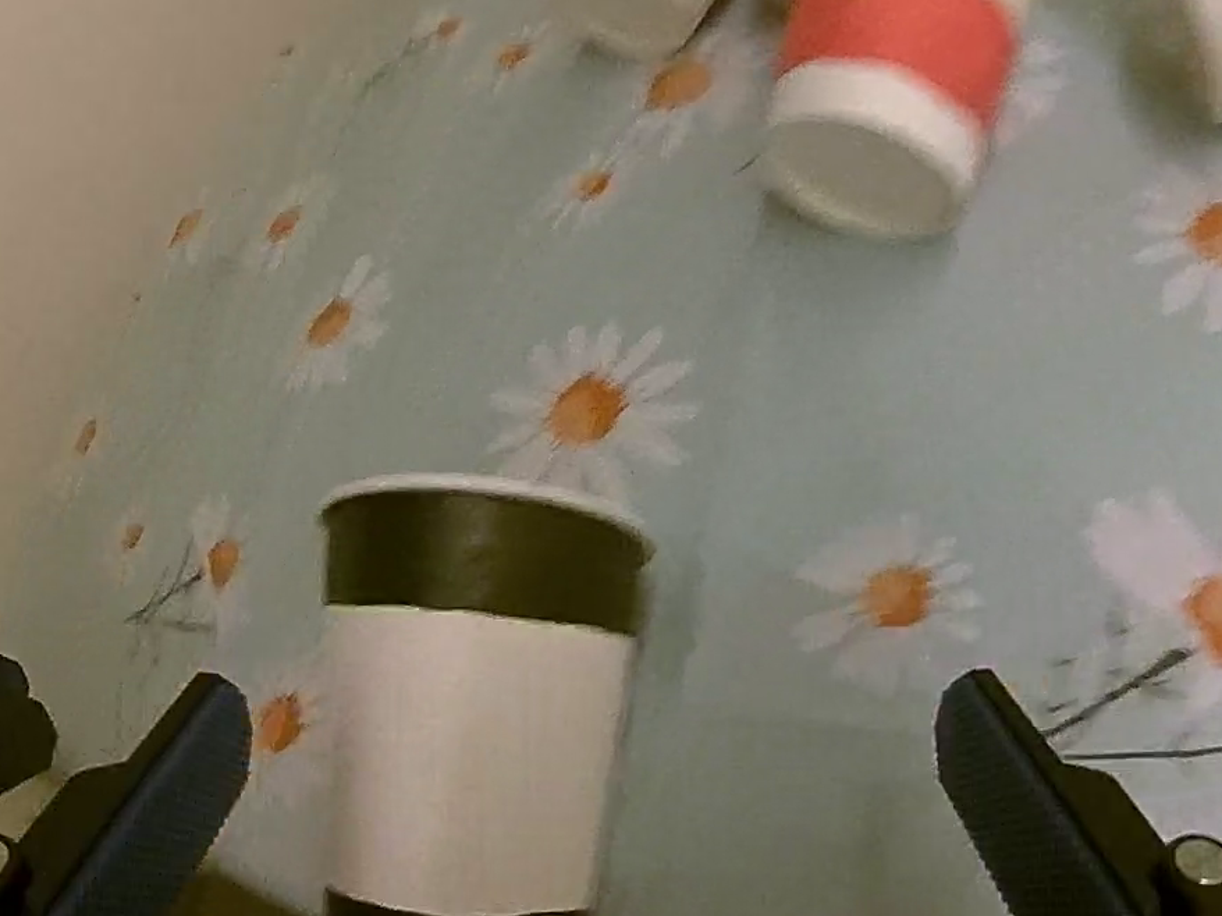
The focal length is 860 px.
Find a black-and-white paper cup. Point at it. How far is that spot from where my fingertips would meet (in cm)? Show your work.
Where the fingertips would meet: at (595, 685), depth ≈ 12.9 cm
Black-and-white paper cup: at (485, 607), depth ≈ 14.8 cm
Forward = object depth − fingertip depth = 14.8 − 12.9 = 1.9 cm
Right of the fingertips ≈ -1.9 cm
Down from the fingertips ≈ -0.9 cm
Straight-line distance = √(forward² + right² + down²) = √(1.9² + (-1.9)² + (-0.9)²) = 2.8 cm
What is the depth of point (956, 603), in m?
0.167
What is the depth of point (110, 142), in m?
0.715
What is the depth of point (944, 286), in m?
0.203
